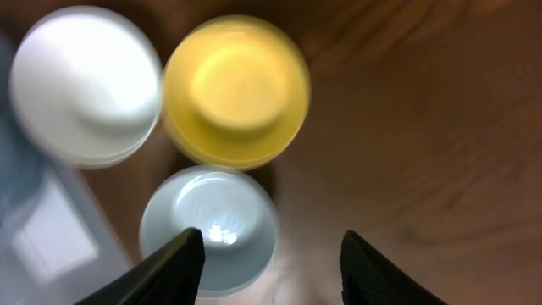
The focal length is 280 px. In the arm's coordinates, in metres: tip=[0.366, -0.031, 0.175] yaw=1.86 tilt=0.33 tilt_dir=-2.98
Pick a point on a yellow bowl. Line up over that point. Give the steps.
Yellow bowl: at (238, 83)
Going straight down, the gripper lands at: (261, 167)
Offset right in the picture ≈ -0.023 m
Offset up in the picture ≈ 0.083 m
Picture right, in the arm's axes = (cos(yaw), sin(yaw)) = (cos(1.86), sin(1.86)) = (-0.285, 0.958)
Picture up, in the arm's axes = (-sin(yaw), cos(yaw)) = (-0.958, -0.285)
Move = offset right * picture right + offset up * picture up = -0.023 * (-0.285, 0.958) + 0.083 * (-0.958, -0.285) = (-0.073, -0.046) m
New position = tip + move = (0.366, -0.031) + (-0.073, -0.046) = (0.293, -0.077) m
Length of the move = sqrt((-0.073)^2 + (-0.046)^2) = 0.086 m
Lined up to begin with (within 0.02 m)? 0.086 >= 0.02, so no
